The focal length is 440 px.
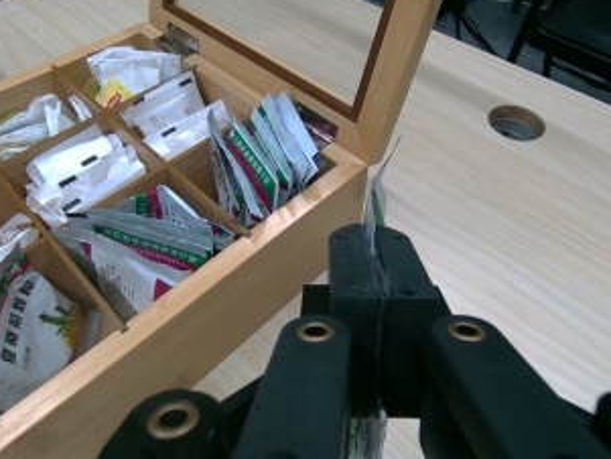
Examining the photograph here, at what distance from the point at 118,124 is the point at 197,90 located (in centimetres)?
6.4

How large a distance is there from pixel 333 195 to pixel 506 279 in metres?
0.137

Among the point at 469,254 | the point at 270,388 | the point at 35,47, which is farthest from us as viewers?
the point at 35,47

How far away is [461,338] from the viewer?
68 mm

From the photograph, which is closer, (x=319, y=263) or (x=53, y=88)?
(x=319, y=263)

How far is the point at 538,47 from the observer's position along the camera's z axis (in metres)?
0.949

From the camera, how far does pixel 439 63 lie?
443 millimetres

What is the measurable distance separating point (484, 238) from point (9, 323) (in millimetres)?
283

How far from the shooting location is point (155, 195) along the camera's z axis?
0.241 meters

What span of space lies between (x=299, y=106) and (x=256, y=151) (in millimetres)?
48

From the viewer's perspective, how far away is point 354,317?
0.256 feet

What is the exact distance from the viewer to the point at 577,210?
0.322m

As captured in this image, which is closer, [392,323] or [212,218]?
[392,323]

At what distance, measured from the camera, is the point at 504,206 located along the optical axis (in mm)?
326

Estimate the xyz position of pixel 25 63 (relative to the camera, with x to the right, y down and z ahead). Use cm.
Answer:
(-28.0, -16.6, 45.3)

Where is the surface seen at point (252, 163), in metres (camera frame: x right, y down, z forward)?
(-0.029, -0.036, 0.246)

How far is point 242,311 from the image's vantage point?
24.1cm

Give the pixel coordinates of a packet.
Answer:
[374, 206]
